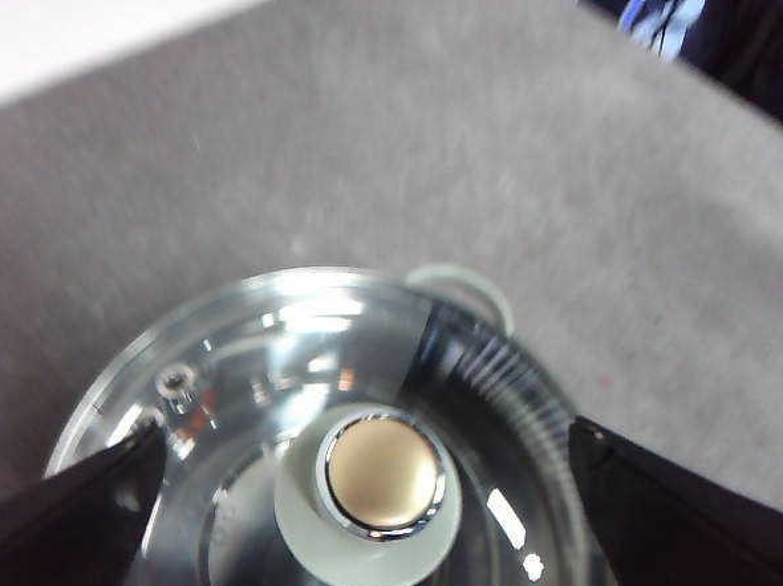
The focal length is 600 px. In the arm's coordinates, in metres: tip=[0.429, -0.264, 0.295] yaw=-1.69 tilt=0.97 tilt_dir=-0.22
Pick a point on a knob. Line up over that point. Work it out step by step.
Knob: at (384, 476)
Spot straight below the gripper: (329, 554)
Error right in the picture ≈ 0.017 m
Error up in the picture ≈ 0.021 m
Picture right, in the arm's axes = (cos(yaw), sin(yaw)) = (cos(-1.69), sin(-1.69)) = (-0.119, -0.993)
Picture up, in the arm's axes = (-sin(yaw), cos(yaw)) = (0.993, -0.119)
Move = error right * picture right + error up * picture up = 0.017 * (-0.119, -0.993) + 0.021 * (0.993, -0.119) = (0.019, -0.019) m
Target = tip + move = (0.429, -0.264) + (0.019, -0.019) = (0.448, -0.283) m
Distance to move = sqrt(0.019^2 + (-0.019)^2) = 0.027 m
Already lined up (within 0.02 m)? 0.027 >= 0.02, so no
